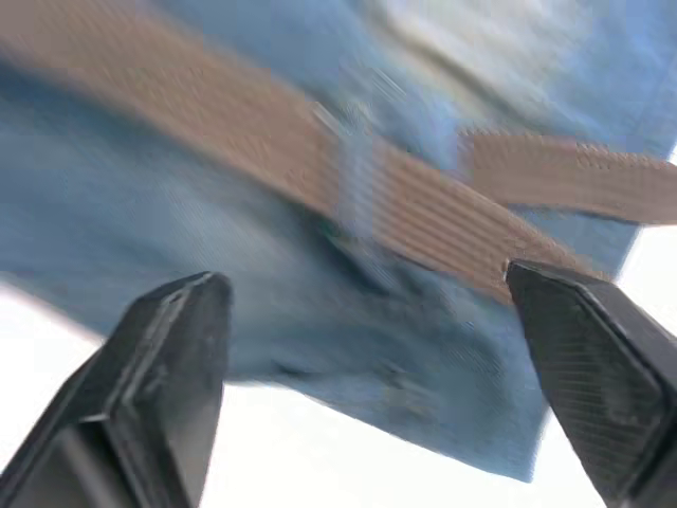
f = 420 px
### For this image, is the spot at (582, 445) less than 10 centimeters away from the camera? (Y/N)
Y.

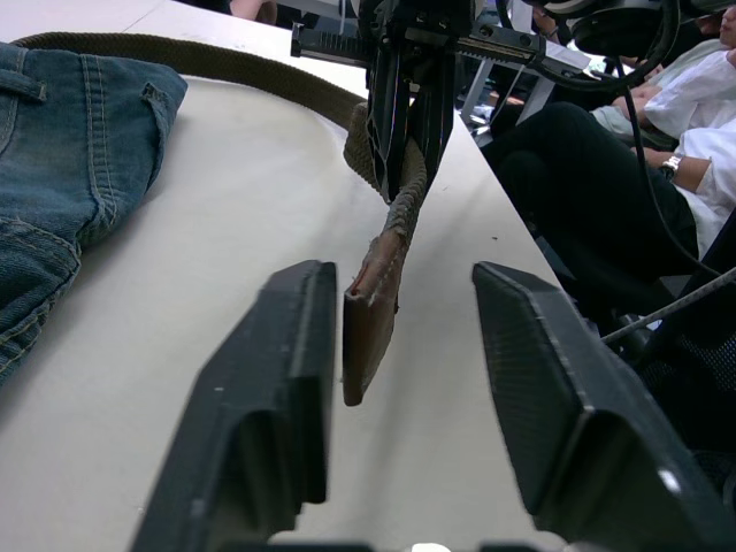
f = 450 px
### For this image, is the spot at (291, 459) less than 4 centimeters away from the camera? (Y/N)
N.

